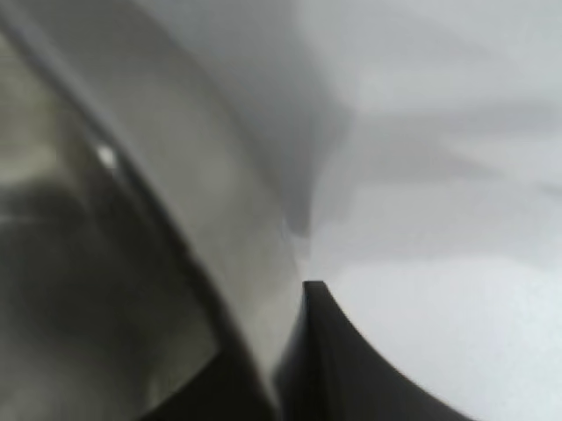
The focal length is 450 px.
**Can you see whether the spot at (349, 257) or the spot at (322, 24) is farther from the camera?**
That's the spot at (349, 257).

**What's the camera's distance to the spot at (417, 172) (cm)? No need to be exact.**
It's 13 centimeters away.

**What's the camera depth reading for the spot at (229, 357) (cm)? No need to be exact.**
Its depth is about 8 centimeters.

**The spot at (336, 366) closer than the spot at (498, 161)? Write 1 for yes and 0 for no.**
1

